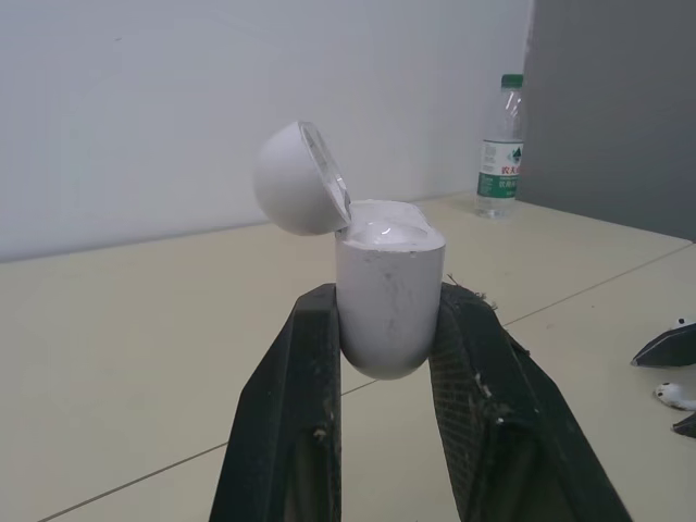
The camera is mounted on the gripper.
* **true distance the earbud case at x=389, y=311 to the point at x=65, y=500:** 0.223 metres
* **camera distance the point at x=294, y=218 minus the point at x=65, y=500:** -0.128 metres
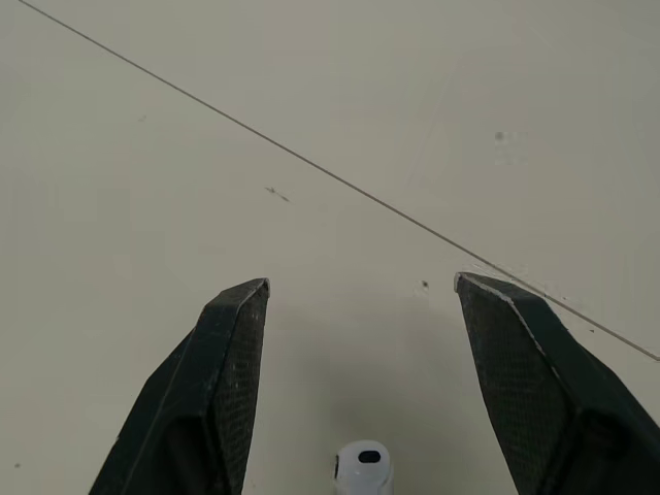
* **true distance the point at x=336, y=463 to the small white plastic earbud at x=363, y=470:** 0.007 metres
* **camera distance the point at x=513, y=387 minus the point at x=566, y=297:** -0.072 metres
